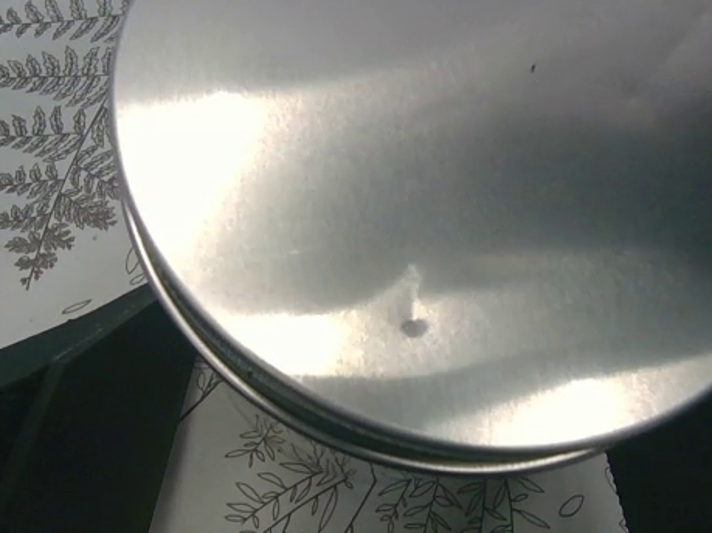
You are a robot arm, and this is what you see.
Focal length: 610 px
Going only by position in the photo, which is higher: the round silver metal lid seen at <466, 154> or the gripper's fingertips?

the round silver metal lid seen at <466, 154>

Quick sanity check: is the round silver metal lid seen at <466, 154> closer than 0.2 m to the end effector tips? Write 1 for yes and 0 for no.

1

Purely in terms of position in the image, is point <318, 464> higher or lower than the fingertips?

lower

